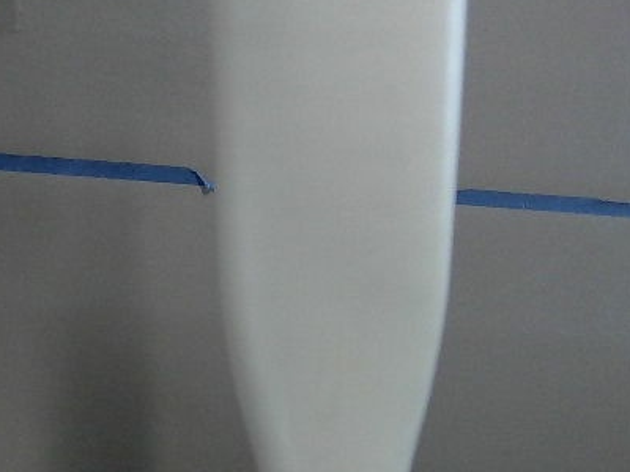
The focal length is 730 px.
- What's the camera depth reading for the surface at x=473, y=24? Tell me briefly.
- About 45.3 cm.
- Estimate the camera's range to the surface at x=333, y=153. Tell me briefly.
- Depth: 13.0 cm.
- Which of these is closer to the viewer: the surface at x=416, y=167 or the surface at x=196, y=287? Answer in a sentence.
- I'd say the surface at x=416, y=167.
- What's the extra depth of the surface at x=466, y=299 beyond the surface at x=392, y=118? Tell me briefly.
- Roughly 31.7 cm.
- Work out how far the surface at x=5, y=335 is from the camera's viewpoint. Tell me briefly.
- 40.5 cm or so.
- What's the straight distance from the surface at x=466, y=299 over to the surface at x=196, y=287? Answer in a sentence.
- My estimate is 16.4 cm.
